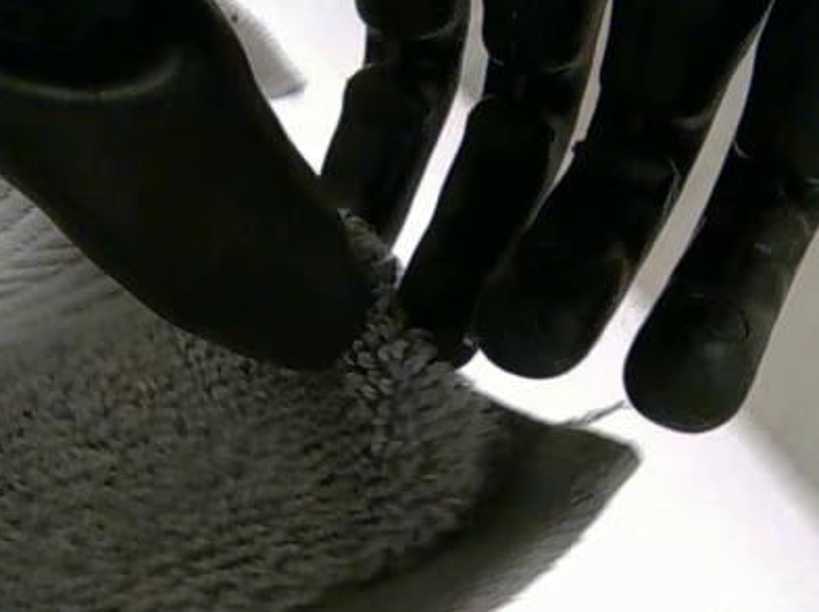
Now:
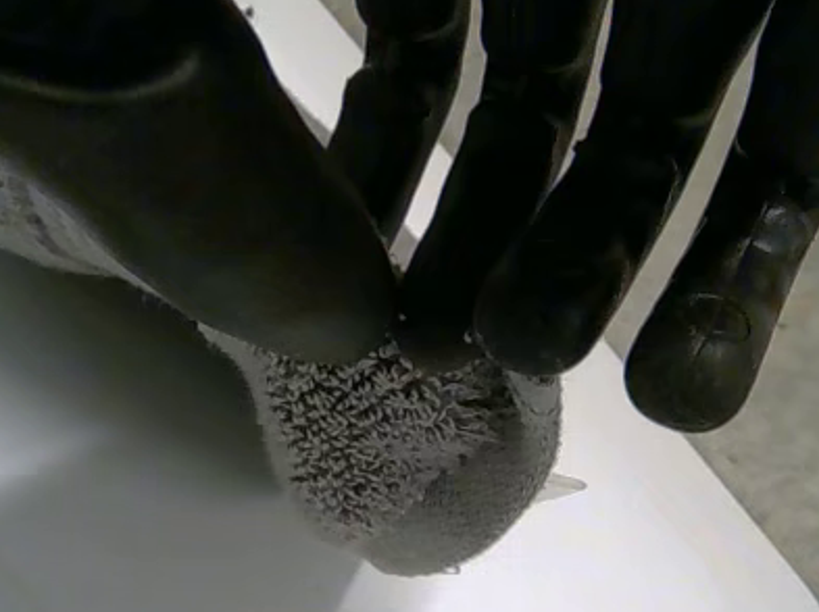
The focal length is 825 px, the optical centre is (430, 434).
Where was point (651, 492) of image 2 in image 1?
[768, 578]
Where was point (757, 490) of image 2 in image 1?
out of view
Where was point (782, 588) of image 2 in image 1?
out of view
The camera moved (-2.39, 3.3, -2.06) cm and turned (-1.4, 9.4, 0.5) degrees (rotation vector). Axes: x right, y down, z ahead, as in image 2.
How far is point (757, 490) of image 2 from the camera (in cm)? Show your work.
Same point in image 1: out of view, so can't triangulate
Estimated depth ≈ 65.5 cm
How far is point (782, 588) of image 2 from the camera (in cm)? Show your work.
Same point in image 1: out of view, so can't triangulate
Estimated depth ≈ 60.5 cm
